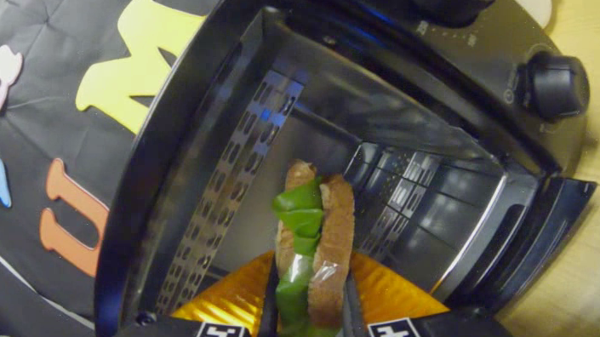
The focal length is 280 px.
Q1. please estimate depth for pixel (107, 94)
Answer in cm. Roughly is fine. Return JSON.
A1. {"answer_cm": 48}

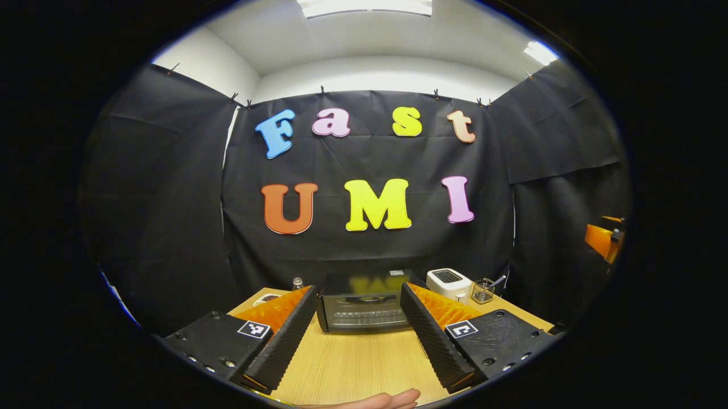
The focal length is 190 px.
Q2. please estimate depth for pixel (261, 269)
Answer in cm. Roughly is fine. Return JSON.
A2. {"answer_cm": 84}

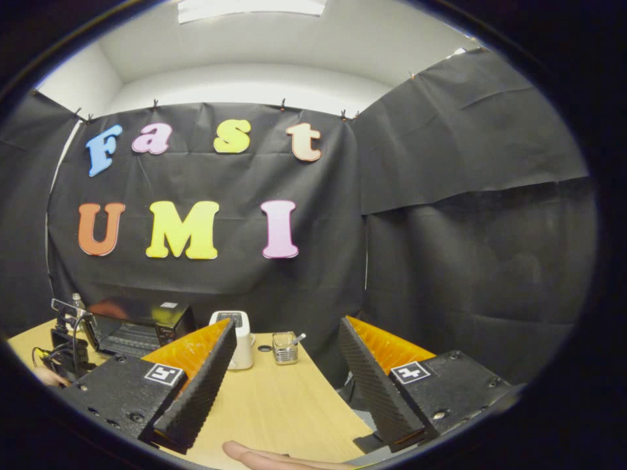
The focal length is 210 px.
Q3. please estimate depth for pixel (415, 227)
Answer in cm. Roughly is fine. Return JSON.
A3. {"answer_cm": 76}

